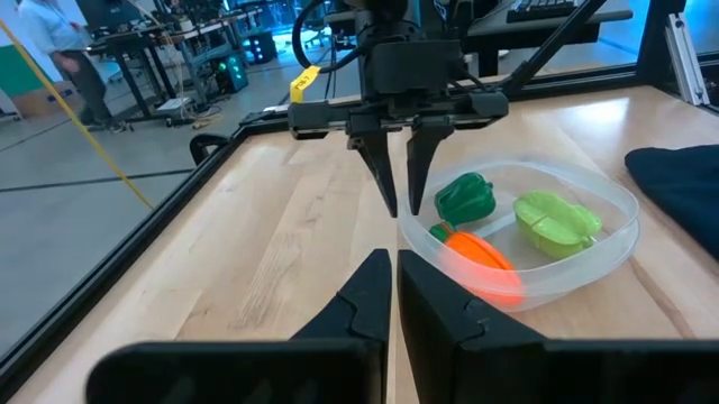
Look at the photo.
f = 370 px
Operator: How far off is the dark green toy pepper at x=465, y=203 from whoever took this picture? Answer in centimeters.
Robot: 35
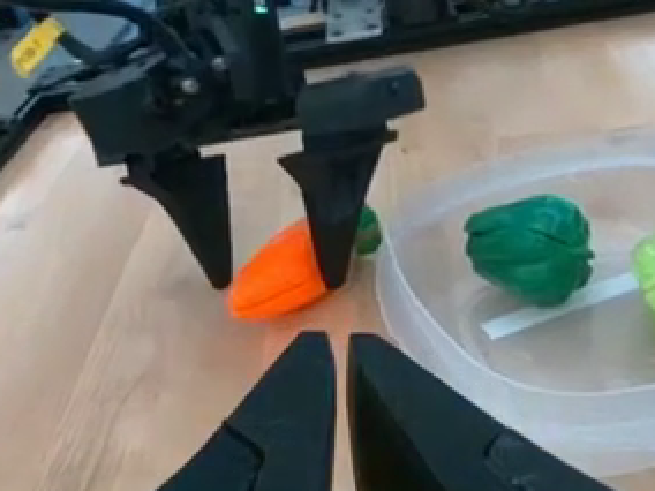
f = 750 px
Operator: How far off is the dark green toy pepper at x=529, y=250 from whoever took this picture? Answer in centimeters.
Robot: 33
